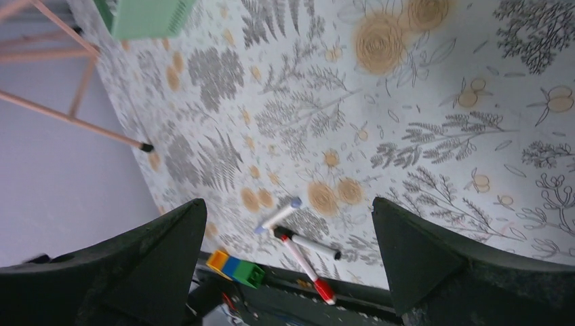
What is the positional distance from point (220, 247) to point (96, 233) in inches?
16.32

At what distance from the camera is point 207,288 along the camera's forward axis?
620mm

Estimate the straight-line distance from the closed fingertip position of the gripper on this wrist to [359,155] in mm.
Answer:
146

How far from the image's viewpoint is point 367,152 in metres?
0.269

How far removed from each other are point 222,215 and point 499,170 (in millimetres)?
428

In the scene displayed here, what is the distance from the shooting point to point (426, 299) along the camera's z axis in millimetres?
89

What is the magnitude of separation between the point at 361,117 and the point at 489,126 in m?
0.097

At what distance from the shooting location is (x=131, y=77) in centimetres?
59.7

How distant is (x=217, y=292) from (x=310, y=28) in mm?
560

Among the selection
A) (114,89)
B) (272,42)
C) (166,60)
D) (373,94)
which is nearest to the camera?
(373,94)

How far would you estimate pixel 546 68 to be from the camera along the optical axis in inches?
6.55

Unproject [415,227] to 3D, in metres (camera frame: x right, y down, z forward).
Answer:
(0.042, 0.021, 0.098)

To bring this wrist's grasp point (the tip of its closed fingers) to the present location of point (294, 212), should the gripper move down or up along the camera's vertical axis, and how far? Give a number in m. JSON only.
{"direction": "down", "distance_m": 0.041}

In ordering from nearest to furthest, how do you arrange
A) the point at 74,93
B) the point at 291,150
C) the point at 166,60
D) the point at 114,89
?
the point at 291,150
the point at 166,60
the point at 114,89
the point at 74,93

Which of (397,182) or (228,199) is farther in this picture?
(228,199)

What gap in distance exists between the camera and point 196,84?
43.4cm

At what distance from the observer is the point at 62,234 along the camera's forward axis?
722mm

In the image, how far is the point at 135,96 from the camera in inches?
24.39

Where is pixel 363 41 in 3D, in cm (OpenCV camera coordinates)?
(5.9, -10.0, 23.6)

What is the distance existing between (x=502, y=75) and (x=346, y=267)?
0.250m

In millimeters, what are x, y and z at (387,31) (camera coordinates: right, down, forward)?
(73, -101, 220)

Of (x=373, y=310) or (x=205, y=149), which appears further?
(x=205, y=149)

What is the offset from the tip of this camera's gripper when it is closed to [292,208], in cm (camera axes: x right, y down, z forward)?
(0.4, 3.4, 21.1)

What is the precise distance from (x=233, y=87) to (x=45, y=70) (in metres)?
0.674

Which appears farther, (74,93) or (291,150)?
(74,93)

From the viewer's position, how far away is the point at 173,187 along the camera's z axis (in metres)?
0.649

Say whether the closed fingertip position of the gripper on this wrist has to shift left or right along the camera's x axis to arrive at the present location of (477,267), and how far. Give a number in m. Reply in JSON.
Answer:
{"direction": "right", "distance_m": 0.042}
